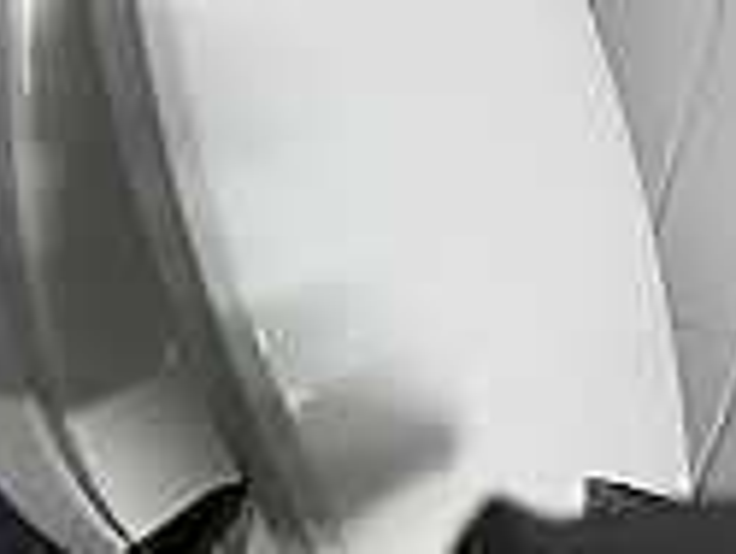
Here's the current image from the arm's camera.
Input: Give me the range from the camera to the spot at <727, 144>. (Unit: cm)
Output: 38.1 cm.
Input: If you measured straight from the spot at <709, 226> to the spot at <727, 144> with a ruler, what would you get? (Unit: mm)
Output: 56 mm.
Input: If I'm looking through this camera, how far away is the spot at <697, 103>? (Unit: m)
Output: 0.383 m.
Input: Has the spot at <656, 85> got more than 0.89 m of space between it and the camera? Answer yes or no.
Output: No.
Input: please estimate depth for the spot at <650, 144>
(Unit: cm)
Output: 40.1 cm.
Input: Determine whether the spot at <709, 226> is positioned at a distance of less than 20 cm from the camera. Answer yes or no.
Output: No.
